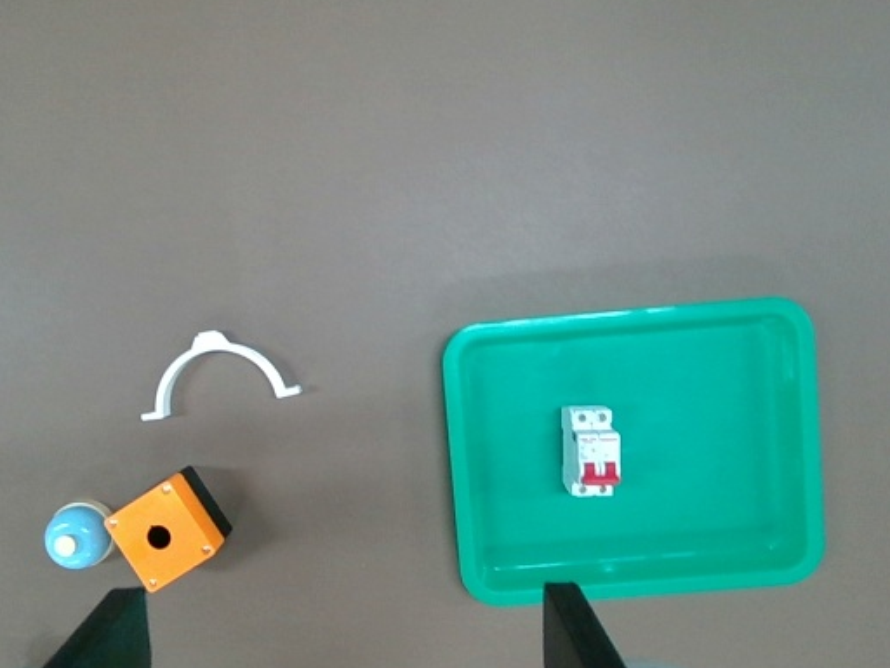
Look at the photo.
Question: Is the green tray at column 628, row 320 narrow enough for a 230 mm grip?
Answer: No.

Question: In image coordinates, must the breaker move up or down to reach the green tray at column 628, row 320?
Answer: Up.

